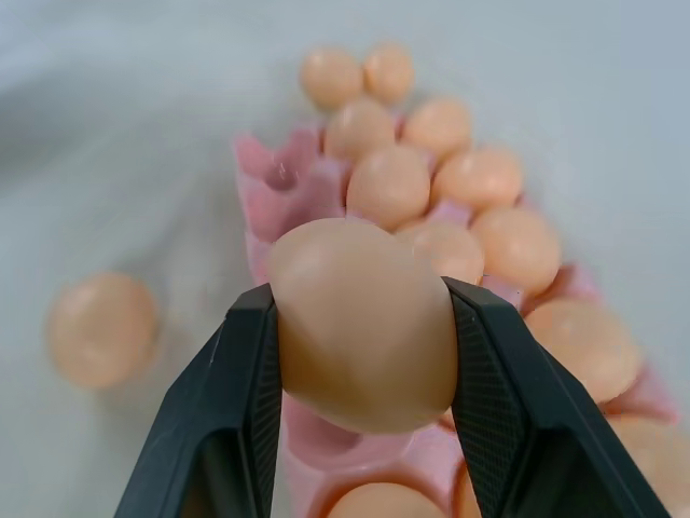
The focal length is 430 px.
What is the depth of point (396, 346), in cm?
7.8
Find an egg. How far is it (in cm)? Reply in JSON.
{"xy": [368, 324], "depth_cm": 7.8}
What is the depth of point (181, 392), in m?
0.063
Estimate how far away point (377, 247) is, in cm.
8.7
